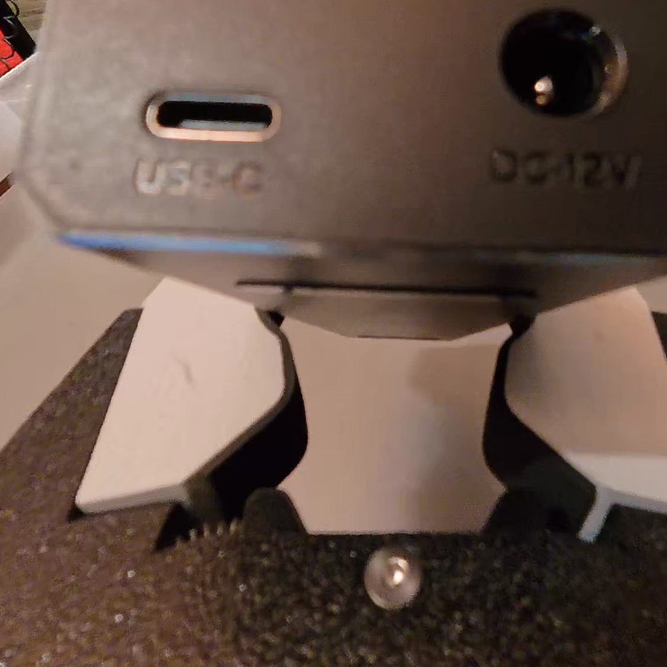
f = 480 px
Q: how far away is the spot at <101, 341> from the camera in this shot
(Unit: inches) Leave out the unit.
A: 3.5
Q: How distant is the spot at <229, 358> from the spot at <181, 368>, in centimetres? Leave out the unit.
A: 0.7
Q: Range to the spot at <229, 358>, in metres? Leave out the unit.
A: 0.084
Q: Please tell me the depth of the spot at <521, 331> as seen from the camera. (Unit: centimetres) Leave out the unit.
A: 8.4
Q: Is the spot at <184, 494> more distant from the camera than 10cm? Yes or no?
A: No.
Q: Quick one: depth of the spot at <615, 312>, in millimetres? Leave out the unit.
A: 83
